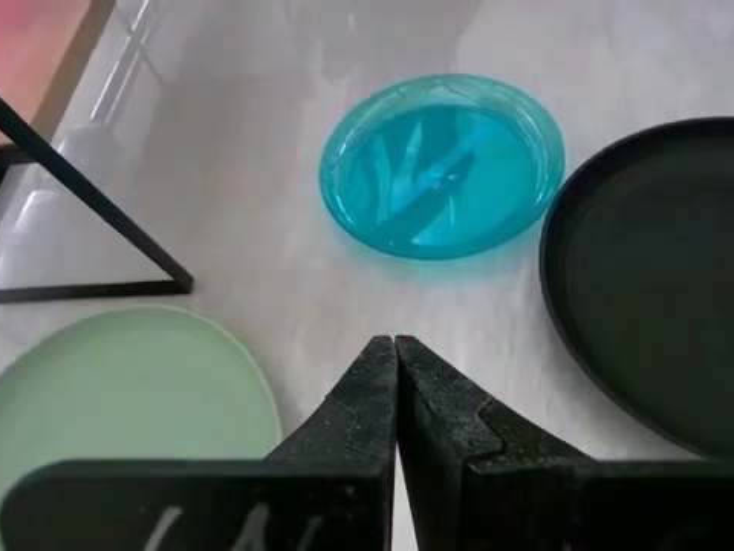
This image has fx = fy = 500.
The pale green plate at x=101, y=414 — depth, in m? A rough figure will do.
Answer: about 0.29 meters
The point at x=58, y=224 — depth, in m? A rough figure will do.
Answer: about 0.37 meters
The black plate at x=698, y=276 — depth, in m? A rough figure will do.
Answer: about 0.26 meters
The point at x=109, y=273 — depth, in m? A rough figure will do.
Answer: about 0.34 meters
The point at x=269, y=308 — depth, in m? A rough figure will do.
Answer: about 0.30 meters
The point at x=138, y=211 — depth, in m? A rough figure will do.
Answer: about 0.36 meters
